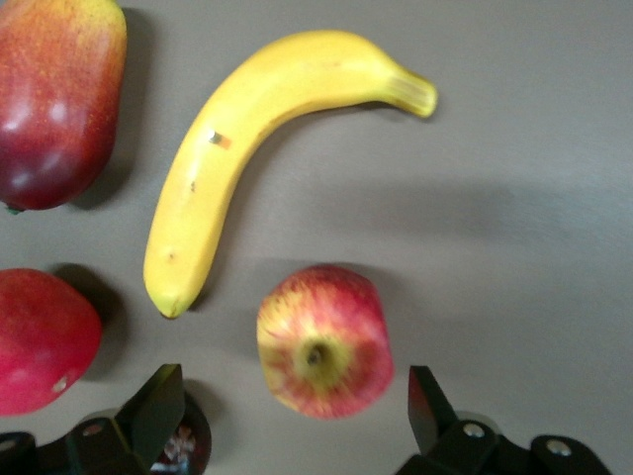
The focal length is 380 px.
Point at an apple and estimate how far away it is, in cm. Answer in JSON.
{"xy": [325, 341], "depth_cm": 17.0}
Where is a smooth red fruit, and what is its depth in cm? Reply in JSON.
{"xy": [40, 341], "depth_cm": 19.1}
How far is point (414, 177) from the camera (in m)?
0.217
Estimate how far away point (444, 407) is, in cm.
11.9
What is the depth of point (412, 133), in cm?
21.4
